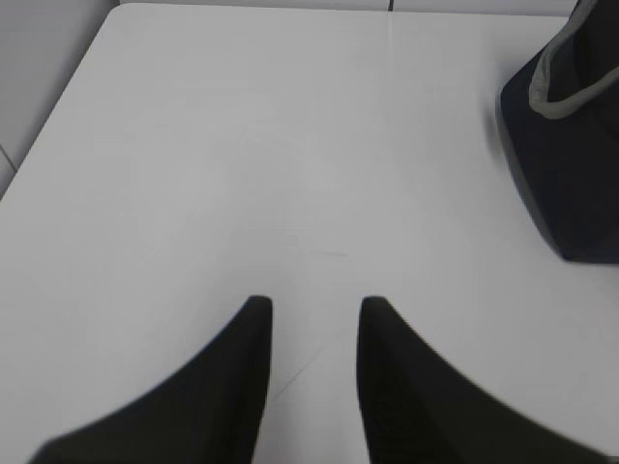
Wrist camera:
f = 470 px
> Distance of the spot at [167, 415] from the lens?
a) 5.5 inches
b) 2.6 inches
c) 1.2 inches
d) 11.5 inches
b) 2.6 inches
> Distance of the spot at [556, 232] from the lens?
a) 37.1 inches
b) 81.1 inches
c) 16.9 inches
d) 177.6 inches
c) 16.9 inches
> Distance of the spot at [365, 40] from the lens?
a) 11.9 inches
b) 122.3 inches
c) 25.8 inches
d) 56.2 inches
c) 25.8 inches
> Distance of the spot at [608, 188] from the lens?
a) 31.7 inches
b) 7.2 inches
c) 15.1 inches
c) 15.1 inches
